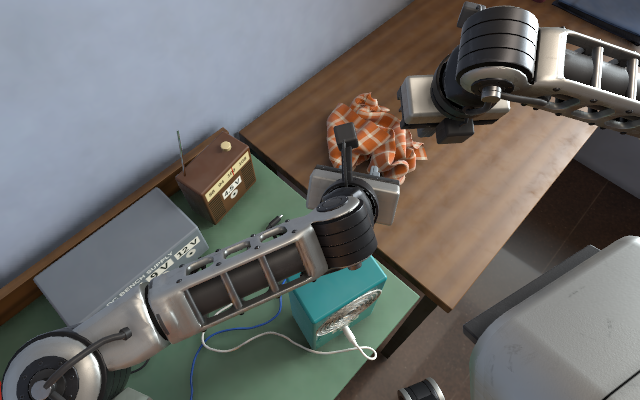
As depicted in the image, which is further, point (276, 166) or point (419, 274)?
point (276, 166)

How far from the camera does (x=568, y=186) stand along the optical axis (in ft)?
6.17

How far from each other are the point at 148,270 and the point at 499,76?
0.64 m

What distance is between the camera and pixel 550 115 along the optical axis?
104.0 cm

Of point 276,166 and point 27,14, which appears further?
point 276,166

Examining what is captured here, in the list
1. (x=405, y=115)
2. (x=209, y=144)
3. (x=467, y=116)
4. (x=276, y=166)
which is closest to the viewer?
(x=467, y=116)

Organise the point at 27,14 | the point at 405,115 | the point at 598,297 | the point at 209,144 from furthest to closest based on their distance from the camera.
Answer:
the point at 209,144 → the point at 27,14 → the point at 405,115 → the point at 598,297

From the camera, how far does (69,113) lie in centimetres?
65.5

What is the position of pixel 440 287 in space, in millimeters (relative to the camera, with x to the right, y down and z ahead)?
(237, 172, 819)

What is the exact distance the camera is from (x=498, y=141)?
3.274ft

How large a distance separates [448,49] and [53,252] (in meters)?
1.06

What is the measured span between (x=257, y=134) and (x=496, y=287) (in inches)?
46.31

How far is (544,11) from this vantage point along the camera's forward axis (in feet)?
4.06

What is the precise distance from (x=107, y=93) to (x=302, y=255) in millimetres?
490

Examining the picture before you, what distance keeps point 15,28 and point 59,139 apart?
0.19 meters

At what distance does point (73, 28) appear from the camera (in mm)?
580

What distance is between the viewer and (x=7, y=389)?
1.137 ft

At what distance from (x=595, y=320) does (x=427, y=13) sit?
1231 millimetres

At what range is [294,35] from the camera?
951 millimetres

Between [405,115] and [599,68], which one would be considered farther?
[405,115]

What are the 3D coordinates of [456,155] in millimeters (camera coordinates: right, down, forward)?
(320, -104, 976)

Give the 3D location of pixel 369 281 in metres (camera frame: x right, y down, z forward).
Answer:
(0.072, 0.118, 0.606)

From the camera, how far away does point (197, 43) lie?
758 millimetres
